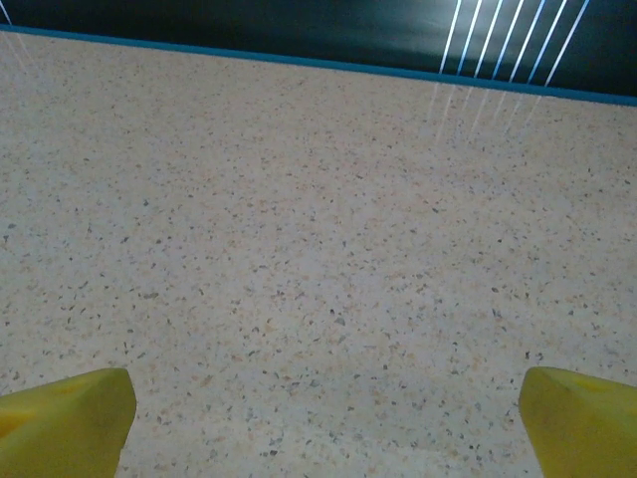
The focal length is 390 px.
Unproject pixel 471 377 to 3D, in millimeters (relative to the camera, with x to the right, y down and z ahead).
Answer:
(72, 64, 183)

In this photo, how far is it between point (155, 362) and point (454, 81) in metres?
0.385

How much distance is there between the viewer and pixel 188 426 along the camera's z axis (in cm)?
16.4

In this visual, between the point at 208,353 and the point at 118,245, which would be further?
the point at 118,245

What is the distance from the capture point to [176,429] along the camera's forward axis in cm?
16.3

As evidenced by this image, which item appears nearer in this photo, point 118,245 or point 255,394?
point 255,394

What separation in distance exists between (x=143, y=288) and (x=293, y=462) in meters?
0.118

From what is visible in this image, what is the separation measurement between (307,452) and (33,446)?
11.7cm

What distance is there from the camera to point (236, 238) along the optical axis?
235 mm

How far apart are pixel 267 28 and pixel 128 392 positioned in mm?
416

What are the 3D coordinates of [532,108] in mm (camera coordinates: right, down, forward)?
(195, -123, 353)

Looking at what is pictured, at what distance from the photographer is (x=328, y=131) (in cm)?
31.4

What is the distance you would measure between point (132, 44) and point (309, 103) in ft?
0.789

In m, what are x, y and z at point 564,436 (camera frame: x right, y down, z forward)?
(0.049, 0.039, 0.077)

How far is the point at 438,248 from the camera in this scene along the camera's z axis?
0.775ft

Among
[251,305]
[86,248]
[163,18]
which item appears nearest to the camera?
[251,305]

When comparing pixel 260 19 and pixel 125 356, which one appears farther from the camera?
pixel 260 19

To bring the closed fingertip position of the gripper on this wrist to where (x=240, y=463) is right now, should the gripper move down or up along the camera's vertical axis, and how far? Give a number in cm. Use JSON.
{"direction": "down", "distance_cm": 5.4}

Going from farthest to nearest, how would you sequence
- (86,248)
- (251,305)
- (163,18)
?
(163,18) → (86,248) → (251,305)

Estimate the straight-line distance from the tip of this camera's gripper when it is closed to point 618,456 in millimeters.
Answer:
56

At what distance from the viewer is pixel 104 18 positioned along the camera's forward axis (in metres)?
0.439

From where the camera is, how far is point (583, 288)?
0.723ft

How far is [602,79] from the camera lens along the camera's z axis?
1.285ft

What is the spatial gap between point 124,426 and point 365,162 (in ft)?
0.778

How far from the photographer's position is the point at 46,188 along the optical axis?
25.8 cm

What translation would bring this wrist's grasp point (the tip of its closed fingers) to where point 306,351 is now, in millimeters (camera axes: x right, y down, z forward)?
(-8, 18, 96)

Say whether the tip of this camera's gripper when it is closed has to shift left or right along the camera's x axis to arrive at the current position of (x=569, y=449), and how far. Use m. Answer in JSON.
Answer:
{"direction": "right", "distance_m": 0.048}
